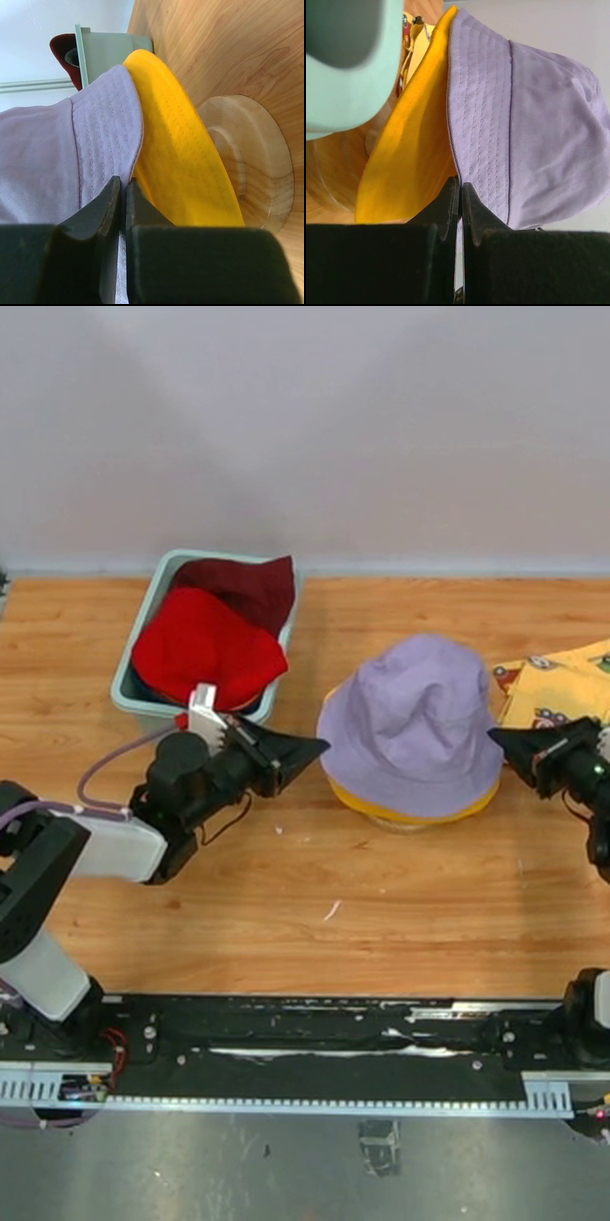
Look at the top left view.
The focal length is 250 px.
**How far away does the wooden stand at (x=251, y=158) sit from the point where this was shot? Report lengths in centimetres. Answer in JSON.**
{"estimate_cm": 21.8}

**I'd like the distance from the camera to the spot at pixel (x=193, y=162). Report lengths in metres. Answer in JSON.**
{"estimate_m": 0.137}

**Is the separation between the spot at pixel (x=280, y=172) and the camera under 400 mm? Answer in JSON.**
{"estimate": true}

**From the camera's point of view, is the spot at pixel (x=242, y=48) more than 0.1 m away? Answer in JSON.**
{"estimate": true}

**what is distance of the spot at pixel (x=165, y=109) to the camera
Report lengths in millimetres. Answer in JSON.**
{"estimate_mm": 147}

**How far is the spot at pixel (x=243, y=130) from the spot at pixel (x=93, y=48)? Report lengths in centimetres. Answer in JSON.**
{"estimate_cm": 31.9}

